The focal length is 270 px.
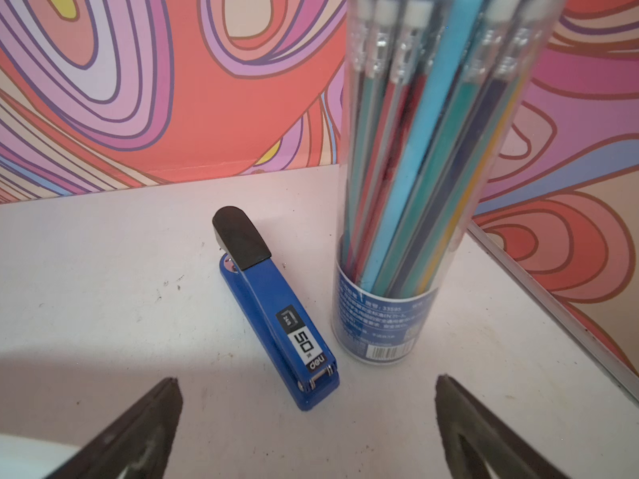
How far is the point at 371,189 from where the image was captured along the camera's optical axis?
121 millimetres

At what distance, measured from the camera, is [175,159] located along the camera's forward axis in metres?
0.401

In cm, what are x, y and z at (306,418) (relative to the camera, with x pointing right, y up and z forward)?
(-0.9, -10.8, 17.3)

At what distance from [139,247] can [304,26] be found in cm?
32.6

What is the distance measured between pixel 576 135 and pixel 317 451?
331 mm

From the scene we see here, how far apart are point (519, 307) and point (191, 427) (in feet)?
0.886

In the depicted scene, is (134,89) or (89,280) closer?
(89,280)

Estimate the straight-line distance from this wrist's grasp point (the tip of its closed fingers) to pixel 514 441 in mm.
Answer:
58

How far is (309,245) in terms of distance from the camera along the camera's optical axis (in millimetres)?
296

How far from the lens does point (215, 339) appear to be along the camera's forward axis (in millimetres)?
212

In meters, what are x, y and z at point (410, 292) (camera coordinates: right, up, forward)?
(0.049, -0.027, 0.147)

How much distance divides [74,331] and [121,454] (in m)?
0.213

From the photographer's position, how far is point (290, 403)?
180mm

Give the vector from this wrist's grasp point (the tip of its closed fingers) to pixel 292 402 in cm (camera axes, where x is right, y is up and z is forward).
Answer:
(-1.6, -5.2, 8.5)

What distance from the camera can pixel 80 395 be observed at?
0.178m

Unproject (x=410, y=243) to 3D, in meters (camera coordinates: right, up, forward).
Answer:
(0.042, -0.002, 0.126)

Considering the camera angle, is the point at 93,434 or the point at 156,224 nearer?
the point at 93,434

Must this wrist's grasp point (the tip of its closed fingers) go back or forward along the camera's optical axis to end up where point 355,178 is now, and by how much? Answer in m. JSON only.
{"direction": "forward", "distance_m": 0.032}

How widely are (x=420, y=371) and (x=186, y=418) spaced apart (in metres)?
0.163

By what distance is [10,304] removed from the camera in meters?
0.229

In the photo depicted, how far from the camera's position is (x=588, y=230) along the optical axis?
25.6cm

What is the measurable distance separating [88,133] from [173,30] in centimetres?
17.4

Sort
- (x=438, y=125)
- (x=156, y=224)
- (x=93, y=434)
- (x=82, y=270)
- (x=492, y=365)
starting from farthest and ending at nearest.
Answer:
(x=156, y=224) > (x=82, y=270) > (x=492, y=365) > (x=93, y=434) > (x=438, y=125)

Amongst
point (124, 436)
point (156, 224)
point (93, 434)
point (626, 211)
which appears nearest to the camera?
point (124, 436)

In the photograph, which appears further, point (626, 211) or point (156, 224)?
point (156, 224)

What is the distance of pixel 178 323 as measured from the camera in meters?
0.222

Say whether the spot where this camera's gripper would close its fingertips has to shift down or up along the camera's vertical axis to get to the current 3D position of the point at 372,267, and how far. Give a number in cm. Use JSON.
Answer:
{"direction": "up", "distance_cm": 3.7}
